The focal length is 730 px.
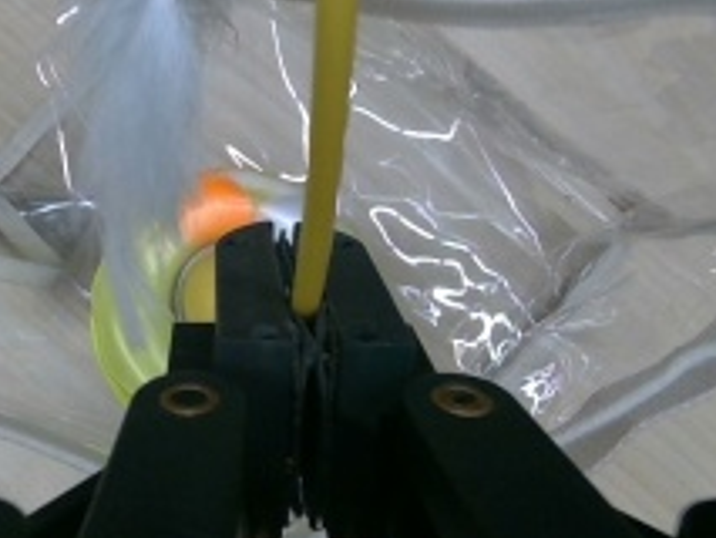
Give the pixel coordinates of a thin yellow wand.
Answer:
(334, 55)

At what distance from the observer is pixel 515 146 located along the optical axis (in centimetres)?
36.3

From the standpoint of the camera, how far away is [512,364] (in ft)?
1.16

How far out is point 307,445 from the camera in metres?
0.09

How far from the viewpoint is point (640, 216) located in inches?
14.70

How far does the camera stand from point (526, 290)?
1.179ft

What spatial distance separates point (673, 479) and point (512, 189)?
0.503 ft

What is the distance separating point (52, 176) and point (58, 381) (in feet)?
0.31

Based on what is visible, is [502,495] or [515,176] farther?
[515,176]

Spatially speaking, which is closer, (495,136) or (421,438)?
(421,438)

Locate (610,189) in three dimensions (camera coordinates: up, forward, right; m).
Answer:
(0.038, 0.370, 0.116)

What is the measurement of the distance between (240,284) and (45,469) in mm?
267

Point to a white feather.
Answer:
[139,55]

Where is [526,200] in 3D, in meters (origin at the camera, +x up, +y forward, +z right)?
(0.033, 0.363, 0.077)

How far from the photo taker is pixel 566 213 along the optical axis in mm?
365

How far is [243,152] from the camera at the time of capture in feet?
1.10

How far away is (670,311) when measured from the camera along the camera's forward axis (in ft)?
1.24

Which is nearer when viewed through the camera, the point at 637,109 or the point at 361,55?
the point at 361,55

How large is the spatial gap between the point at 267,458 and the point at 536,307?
0.952ft
